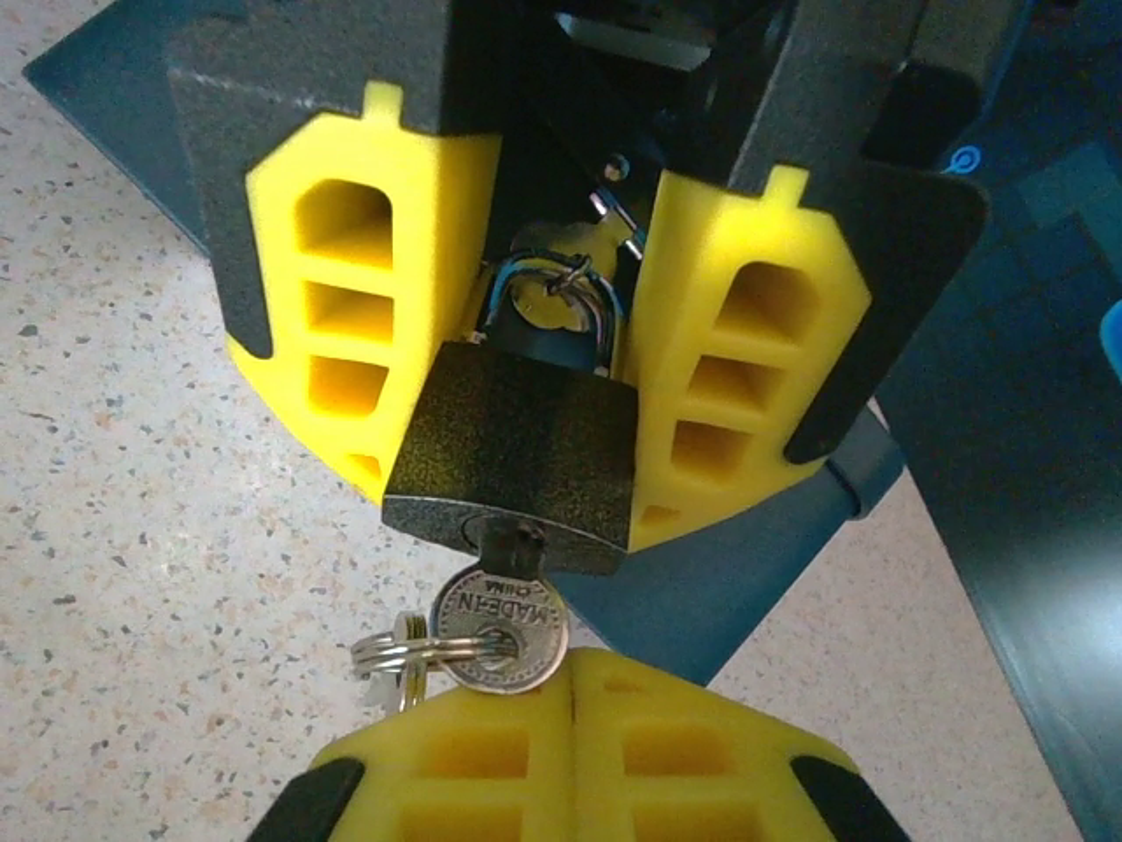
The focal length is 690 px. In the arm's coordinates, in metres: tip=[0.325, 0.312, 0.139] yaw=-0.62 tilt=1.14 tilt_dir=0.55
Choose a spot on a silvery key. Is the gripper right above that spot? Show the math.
Silvery key: at (498, 628)
Where the gripper would land: (261, 753)
Error right in the image ≈ -0.020 m, ignoring height (the point only appears right of the landing spot because of the viewpoint)
Error up in the image ≈ 0.002 m
Image right, in the arm's axes = (cos(yaw), sin(yaw)) = (cos(-0.62), sin(-0.62)) = (0.814, -0.581)
Image up, in the arm's axes = (-sin(yaw), cos(yaw)) = (0.581, 0.814)
Move = error right × image right + error up × image up = -0.020 × (0.814, -0.581) + 0.002 × (0.581, 0.814) = (-0.015, 0.013) m
Target = tip + move = (0.325, 0.312) + (-0.015, 0.013) = (0.310, 0.325) m
Length of the move = √((-0.015)² + 0.013²) = 0.01985 m
Lined up (within 0.02 m)? 0.01985 < 0.02, so yes
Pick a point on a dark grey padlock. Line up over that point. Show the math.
Dark grey padlock: at (518, 449)
Where the gripper would land: (261, 753)
Error right in the image ≈ -0.024 m, ignoring height (the point only appears right of the landing spot because of the viewpoint)
Error up in the image ≈ 0.018 m
Image right, in the arm's axes = (cos(yaw), sin(yaw)) = (cos(-0.62), sin(-0.62)) = (0.814, -0.581)
Image up, in the arm's axes = (-sin(yaw), cos(yaw)) = (0.581, 0.814)
Move = error right × image right + error up × image up = -0.024 × (0.814, -0.581) + 0.018 × (0.581, 0.814) = (-0.009, 0.029) m
Target = tip + move = (0.325, 0.312) + (-0.009, 0.029) = (0.316, 0.341) m
Length of the move = √((-0.009)² + 0.029²) = 0.030 m
Already lined up (within 0.02 m)? 0.030 ≥ 0.02, so no
